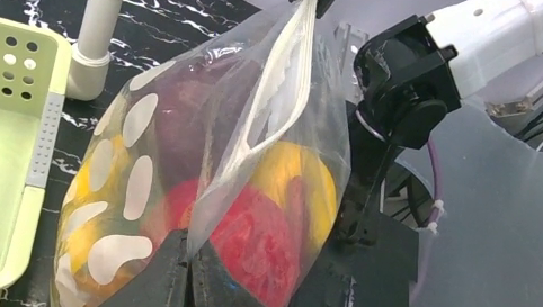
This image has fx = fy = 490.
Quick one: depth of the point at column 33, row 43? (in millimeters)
343
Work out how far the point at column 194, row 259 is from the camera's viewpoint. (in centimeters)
11.8
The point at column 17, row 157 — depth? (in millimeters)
350
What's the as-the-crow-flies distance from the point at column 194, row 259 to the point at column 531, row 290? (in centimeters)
50.1
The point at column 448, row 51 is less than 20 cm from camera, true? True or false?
False
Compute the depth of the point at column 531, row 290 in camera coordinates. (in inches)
20.5
